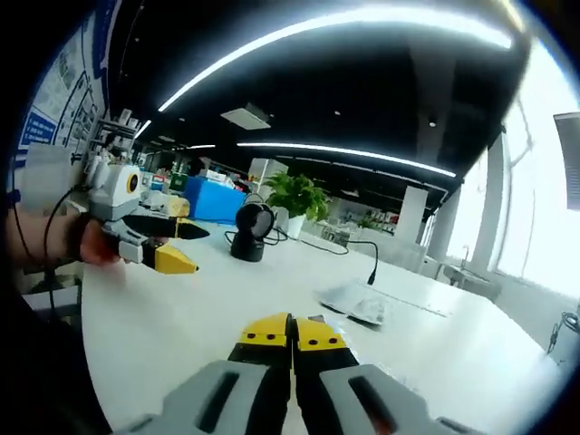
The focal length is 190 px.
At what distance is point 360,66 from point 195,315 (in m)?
2.678

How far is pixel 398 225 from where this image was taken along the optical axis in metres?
4.718

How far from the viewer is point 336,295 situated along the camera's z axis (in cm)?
36.1

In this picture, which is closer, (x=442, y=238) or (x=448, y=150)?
(x=448, y=150)

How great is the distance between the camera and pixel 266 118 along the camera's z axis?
12.143 feet

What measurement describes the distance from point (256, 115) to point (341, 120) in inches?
68.23

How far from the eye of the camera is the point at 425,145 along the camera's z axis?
9.018ft

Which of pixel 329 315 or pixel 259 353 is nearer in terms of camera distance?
pixel 259 353

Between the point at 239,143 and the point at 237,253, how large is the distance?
567.2cm

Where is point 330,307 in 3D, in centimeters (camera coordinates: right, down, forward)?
(5.2, 15.0, 31.8)

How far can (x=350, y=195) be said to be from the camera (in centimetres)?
535.2

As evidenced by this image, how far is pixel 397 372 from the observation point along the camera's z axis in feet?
0.528

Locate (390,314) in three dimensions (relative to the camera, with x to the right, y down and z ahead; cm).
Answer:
(18.3, 18.8, 33.4)

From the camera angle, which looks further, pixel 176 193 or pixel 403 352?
pixel 176 193

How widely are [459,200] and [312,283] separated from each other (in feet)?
14.353

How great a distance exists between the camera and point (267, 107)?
3311 mm

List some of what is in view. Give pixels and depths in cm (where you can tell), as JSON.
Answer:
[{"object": "flat grey sheet", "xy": [352, 302], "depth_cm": 32.8}, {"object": "blue box", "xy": [216, 201], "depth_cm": 67.0}, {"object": "black stand scanner", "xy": [246, 228], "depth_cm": 42.2}, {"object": "plant", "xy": [294, 196], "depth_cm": 89.9}, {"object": "packet", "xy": [322, 318]}]

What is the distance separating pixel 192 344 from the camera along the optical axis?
13.8 centimetres
